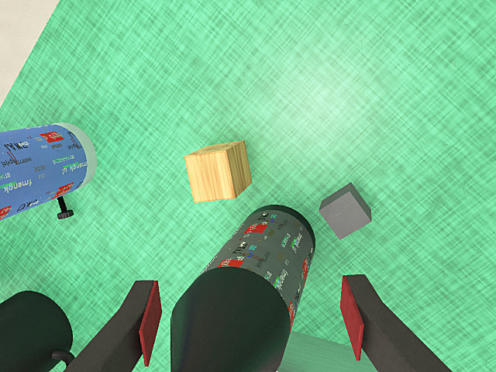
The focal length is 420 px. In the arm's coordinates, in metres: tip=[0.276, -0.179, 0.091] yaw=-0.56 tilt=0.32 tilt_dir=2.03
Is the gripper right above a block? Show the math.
Block: pixel (345, 211)
Spot straight below the gripper: (310, 180)
Offset right in the image ≈ 0.028 m
Offset up in the image ≈ -0.015 m
Image right, in the arm's axes = (cos(yaw), sin(yaw)) = (cos(-0.56), sin(-0.56)) = (0.847, -0.531)
Image up, in the arm's axes = (-sin(yaw), cos(yaw)) = (0.531, 0.847)
Move = offset right × image right + offset up × image up = 0.028 × (0.847, -0.531) + (-0.015) × (0.531, 0.847) = (0.016, -0.028) m
New position = tip + move = (0.276, -0.179) + (0.016, -0.028) = (0.292, -0.207) m
Distance to move = √(0.016² + (-0.028)²) = 0.032 m
Lined up (within 0.02 m)? 0.032 ≥ 0.02, so no
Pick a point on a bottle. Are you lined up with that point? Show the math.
Bottle: pixel (245, 297)
Spot straight below the gripper: (310, 180)
Offset right in the image ≈ -0.015 m
Offset up in the image ≈ -0.027 m
Image right, in the arm's axes = (cos(yaw), sin(yaw)) = (cos(-0.56), sin(-0.56)) = (0.847, -0.531)
Image up, in the arm's axes = (-sin(yaw), cos(yaw)) = (0.531, 0.847)
Move = offset right × image right + offset up × image up = -0.015 × (0.847, -0.531) + (-0.027) × (0.531, 0.847) = (-0.027, -0.015) m
New position = tip + move = (0.276, -0.179) + (-0.027, -0.015) = (0.249, -0.194) m
Distance to move = √((-0.027)² + (-0.015)²) = 0.031 m
Lined up (within 0.02 m)? 0.031 ≥ 0.02, so no
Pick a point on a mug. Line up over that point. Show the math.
Mug: pixel (33, 334)
Spot straight below the gripper: (310, 180)
Offset right in the image ≈ -0.260 m
Offset up in the image ≈ -0.155 m
Image right, in the arm's axes = (cos(yaw), sin(yaw)) = (cos(-0.56), sin(-0.56)) = (0.847, -0.531)
Image up, in the arm's axes = (-sin(yaw), cos(yaw)) = (0.531, 0.847)
Move = offset right × image right + offset up × image up = -0.260 × (0.847, -0.531) + (-0.155) × (0.531, 0.847) = (-0.303, 0.007) m
New position = tip + move = (0.276, -0.179) + (-0.303, 0.007) = (-0.027, -0.172) m
Distance to move = √((-0.303)² + 0.007²) = 0.303 m
Lined up before the move (within 0.02 m)? 0.303 ≥ 0.02, so no
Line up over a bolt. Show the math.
Bolt: pixel (63, 209)
Spot straight below the gripper: (310, 180)
Offset right in the image ≈ -0.234 m
Offset up in the image ≈ -0.037 m
Image right, in the arm's axes = (cos(yaw), sin(yaw)) = (cos(-0.56), sin(-0.56)) = (0.847, -0.531)
Image up, in the arm's axes = (-sin(yaw), cos(yaw)) = (0.531, 0.847)
Move = offset right × image right + offset up × image up = -0.234 × (0.847, -0.531) + (-0.037) × (0.531, 0.847) = (-0.218, 0.093) m
New position = tip + move = (0.276, -0.179) + (-0.218, 0.093) = (0.058, -0.086) m
Distance to move = √((-0.218)² + 0.093²) = 0.237 m
Lined up before the move (within 0.02 m)? 0.237 ≥ 0.02, so no
